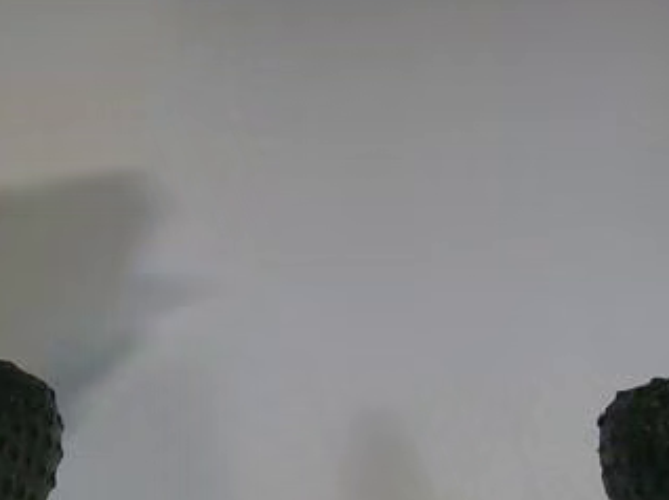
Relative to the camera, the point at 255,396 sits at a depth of 20 centimeters.
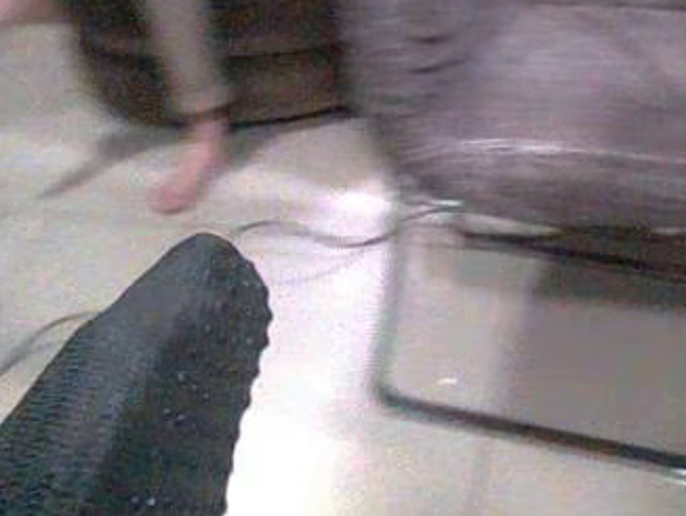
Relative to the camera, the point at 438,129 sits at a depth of 84 centimeters.
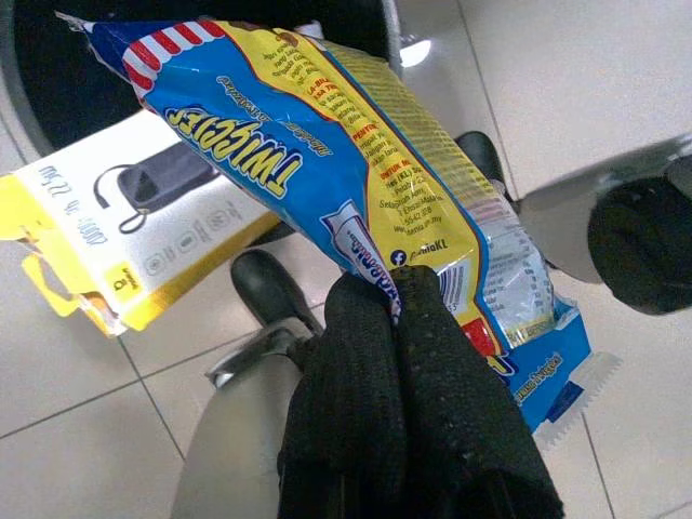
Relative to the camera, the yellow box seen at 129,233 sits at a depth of 26 centimeters.
